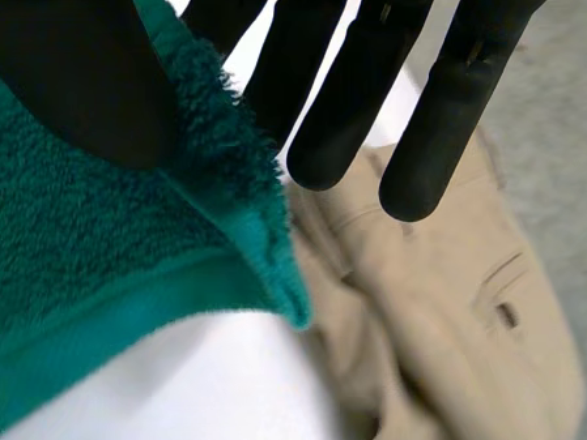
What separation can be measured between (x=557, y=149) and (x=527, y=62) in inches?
3.85

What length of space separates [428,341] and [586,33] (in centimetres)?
43.8

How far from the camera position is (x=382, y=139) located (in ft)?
1.448

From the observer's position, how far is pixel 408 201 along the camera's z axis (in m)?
0.122

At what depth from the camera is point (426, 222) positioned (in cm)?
29.1

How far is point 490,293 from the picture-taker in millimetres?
317

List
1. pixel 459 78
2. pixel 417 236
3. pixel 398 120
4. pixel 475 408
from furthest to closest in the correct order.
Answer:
pixel 398 120
pixel 417 236
pixel 475 408
pixel 459 78

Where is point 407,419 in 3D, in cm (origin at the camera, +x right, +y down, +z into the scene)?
(4.5, 8.0, 21.3)

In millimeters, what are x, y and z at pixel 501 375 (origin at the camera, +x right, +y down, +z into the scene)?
(93, 70, 241)

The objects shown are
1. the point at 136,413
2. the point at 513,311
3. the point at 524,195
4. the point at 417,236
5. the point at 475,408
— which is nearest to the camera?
the point at 136,413

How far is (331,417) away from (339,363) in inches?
1.45

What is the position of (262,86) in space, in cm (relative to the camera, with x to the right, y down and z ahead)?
(-0.8, -3.4, 13.2)

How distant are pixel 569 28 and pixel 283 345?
46.2cm

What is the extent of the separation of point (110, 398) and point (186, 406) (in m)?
0.031

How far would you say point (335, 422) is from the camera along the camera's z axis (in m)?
0.248

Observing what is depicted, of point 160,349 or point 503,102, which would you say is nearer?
point 160,349

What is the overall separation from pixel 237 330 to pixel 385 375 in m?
0.063

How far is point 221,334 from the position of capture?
0.698 feet

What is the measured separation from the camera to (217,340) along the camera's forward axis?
21.0 cm

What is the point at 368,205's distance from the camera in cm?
23.7

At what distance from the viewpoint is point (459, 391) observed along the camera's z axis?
0.217 meters

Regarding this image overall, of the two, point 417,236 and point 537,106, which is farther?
point 537,106

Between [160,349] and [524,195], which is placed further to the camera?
[524,195]
